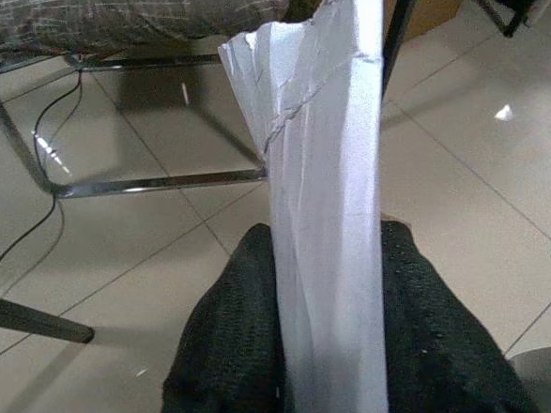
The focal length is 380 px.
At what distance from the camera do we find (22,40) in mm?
452

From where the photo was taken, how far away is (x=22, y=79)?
0.916 meters

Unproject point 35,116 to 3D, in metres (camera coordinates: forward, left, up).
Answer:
(0.877, 0.541, 0.201)

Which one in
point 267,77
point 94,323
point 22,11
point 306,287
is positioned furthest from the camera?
point 94,323

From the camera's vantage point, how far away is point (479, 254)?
775mm

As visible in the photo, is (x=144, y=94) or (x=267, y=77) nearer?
(x=267, y=77)

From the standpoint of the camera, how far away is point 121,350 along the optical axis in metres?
0.668

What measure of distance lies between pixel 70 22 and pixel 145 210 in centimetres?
41.3

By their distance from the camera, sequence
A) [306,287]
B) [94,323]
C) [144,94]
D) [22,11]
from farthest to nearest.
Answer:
[144,94] > [94,323] > [22,11] > [306,287]

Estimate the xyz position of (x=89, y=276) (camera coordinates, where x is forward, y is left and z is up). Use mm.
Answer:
(727, 350, -132)

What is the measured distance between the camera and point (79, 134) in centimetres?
86.3

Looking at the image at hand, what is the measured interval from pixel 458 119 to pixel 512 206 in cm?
23.7

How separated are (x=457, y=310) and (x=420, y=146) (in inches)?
34.46

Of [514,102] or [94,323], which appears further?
[514,102]

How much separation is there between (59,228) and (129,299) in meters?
0.212

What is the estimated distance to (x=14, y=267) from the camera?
729 mm

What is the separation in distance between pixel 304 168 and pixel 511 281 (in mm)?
843

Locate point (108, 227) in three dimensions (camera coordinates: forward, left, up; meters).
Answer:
(0.775, 0.334, -0.043)

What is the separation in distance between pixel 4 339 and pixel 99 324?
15.8 centimetres

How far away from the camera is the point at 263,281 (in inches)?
2.70

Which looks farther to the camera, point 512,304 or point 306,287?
point 512,304

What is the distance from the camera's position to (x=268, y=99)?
0.100m

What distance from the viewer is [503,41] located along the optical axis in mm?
1005
